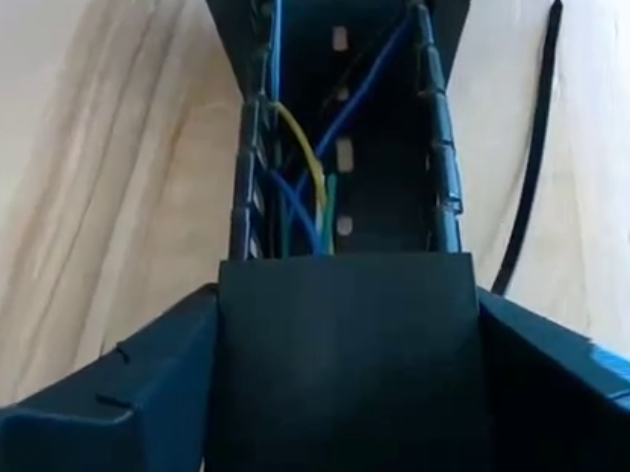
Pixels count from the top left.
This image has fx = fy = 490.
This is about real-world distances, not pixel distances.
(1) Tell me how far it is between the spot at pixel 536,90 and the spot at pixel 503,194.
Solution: 4.0 cm.
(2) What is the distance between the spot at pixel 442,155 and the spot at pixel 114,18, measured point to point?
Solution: 13.9 cm.
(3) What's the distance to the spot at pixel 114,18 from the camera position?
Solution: 17.7 cm.
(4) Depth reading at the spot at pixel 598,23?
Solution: 16.6 cm.
